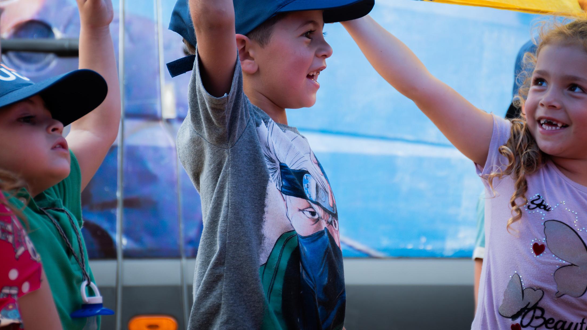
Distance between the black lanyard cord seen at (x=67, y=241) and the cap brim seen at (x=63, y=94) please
179 mm
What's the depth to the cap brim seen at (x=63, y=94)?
1137 mm from the camera.
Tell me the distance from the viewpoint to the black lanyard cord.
I'd say 1113 mm.
